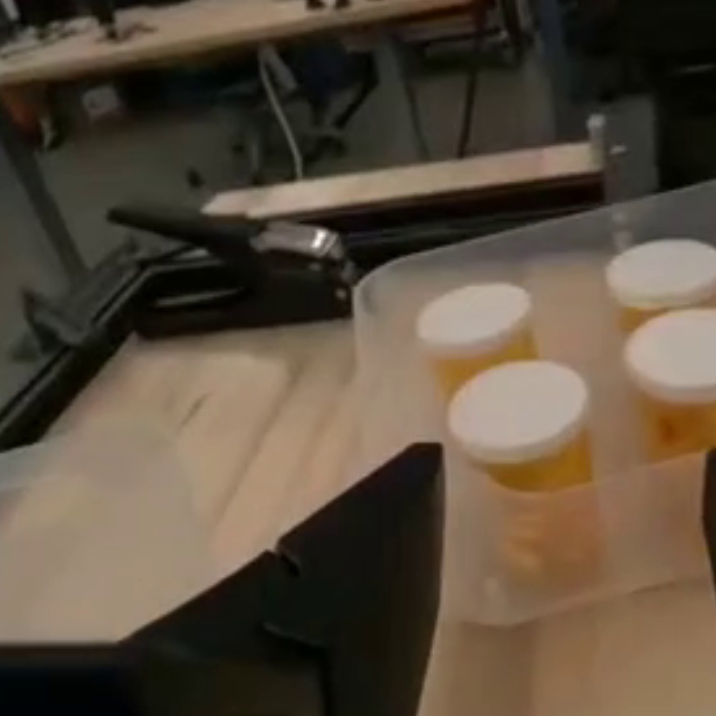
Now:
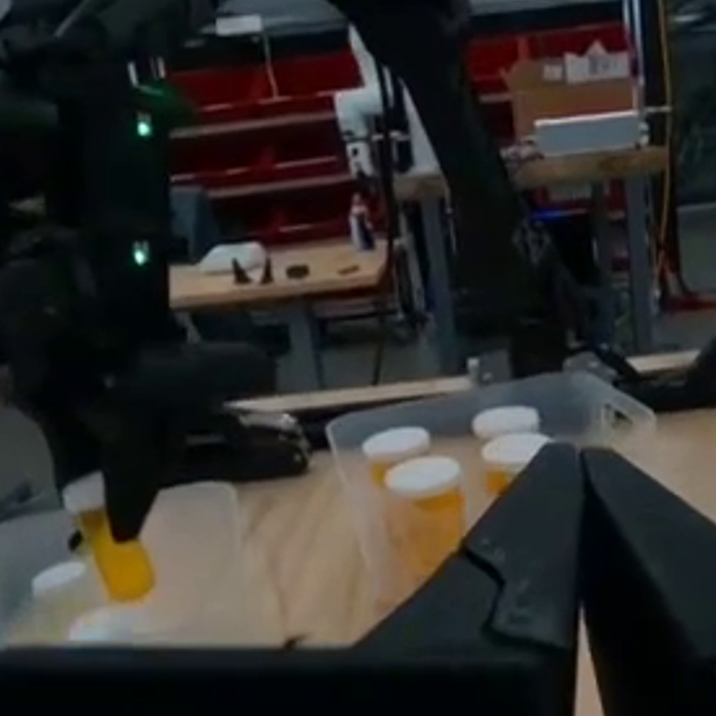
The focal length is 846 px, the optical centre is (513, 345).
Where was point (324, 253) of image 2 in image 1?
out of view
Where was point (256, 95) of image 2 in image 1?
out of view
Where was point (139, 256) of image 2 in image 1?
moved
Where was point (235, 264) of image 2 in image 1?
out of view
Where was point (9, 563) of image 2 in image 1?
out of view
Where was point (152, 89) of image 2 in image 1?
out of view
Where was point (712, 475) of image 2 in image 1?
out of view
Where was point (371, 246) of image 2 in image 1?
out of view
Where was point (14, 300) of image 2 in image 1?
out of view
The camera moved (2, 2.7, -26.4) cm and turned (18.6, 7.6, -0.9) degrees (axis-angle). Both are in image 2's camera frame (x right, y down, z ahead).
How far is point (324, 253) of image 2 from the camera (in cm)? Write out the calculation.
In image 1: out of view, so can't triangulate
Depth by eye ≈ 269.5 cm
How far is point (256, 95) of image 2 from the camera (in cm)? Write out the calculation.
In image 1: out of view, so can't triangulate
Depth by eye ≈ 399.1 cm
